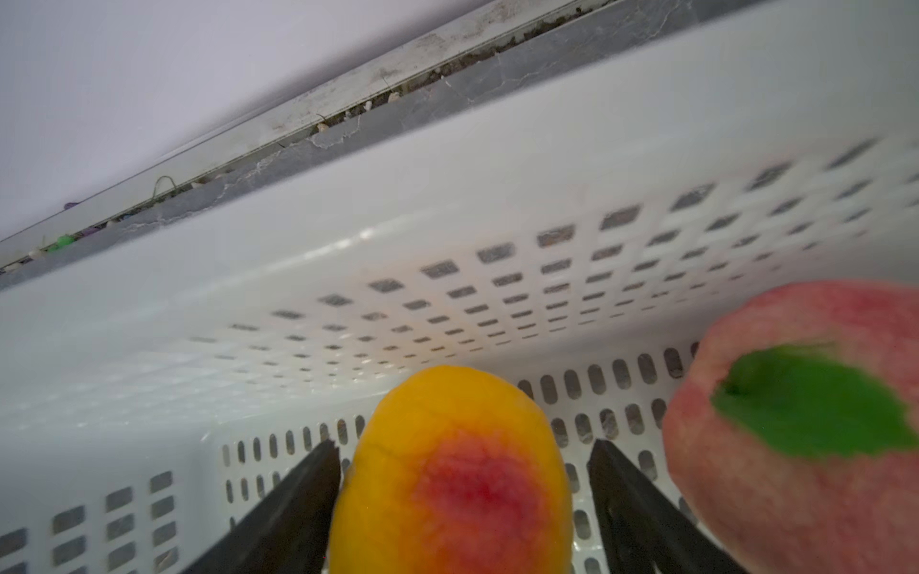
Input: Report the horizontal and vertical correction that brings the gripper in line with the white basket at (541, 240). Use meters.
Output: right by 0.012 m, up by 0.070 m
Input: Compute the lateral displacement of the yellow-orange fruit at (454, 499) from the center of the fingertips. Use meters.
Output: left by 0.002 m
